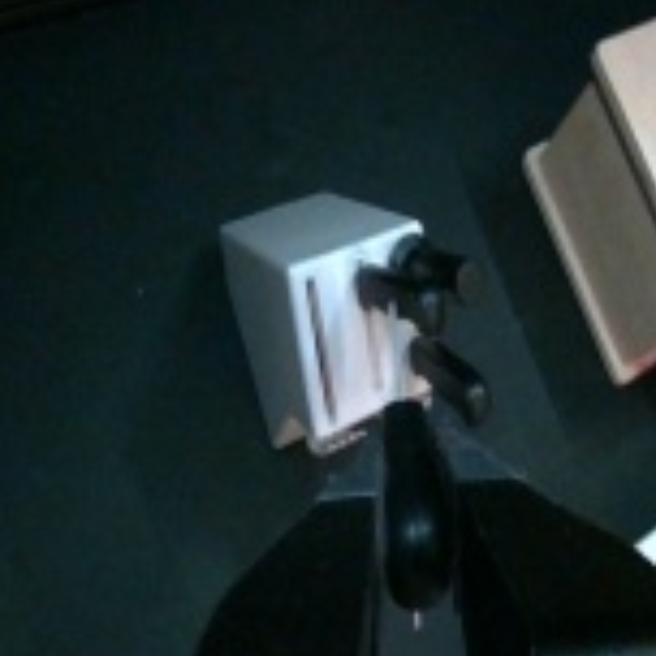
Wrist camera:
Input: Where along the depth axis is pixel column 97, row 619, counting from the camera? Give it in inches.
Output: 15 inches
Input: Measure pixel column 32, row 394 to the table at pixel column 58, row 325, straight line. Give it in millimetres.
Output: 34 millimetres
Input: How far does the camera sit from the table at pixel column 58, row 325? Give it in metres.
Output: 0.42 metres
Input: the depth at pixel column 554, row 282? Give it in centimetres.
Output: 49 centimetres
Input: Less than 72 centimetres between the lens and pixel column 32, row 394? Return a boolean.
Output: true
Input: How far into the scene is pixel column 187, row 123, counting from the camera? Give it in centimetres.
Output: 47 centimetres
